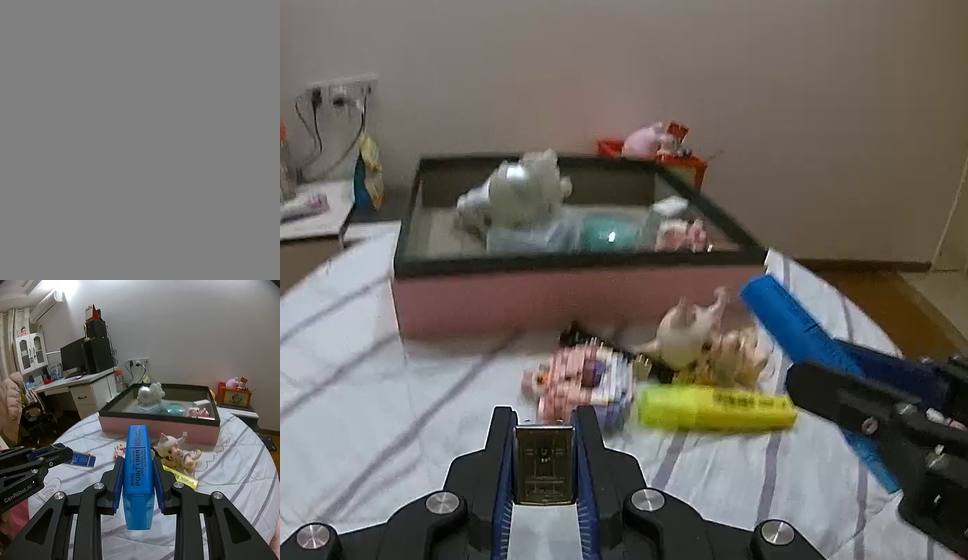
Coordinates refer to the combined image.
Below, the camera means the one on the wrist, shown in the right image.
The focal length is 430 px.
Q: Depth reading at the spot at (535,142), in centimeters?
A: 137.2 centimetres
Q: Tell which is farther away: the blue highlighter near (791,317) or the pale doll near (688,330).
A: the pale doll
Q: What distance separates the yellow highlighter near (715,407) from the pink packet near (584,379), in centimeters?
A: 8.0 centimetres
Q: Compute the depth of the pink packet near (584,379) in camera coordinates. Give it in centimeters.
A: 23.3 centimetres
